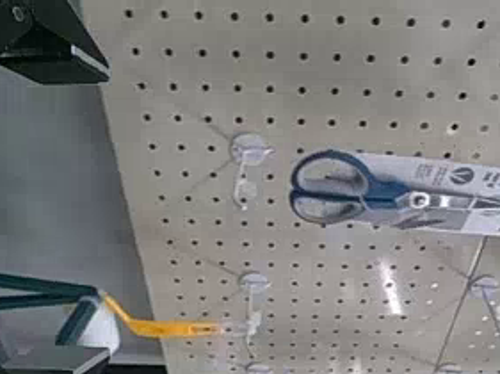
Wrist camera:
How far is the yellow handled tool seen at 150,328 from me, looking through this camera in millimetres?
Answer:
409
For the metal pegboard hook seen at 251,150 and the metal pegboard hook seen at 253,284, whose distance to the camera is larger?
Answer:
metal pegboard hook seen at 253,284
